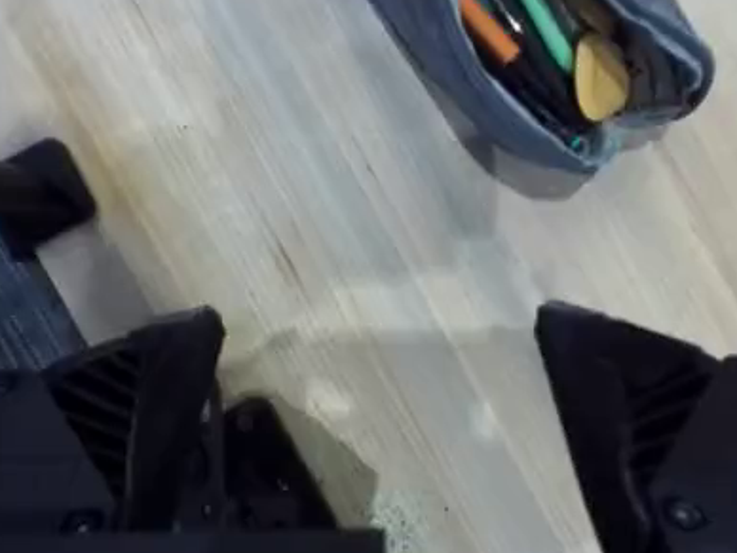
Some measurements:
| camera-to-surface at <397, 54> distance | 0.365 m |
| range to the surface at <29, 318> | 1.234 m |
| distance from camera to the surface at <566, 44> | 0.334 m |
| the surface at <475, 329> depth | 0.368 m |
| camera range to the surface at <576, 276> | 0.367 m |
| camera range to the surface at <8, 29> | 0.365 m |
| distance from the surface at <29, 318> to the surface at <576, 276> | 1.123 m |
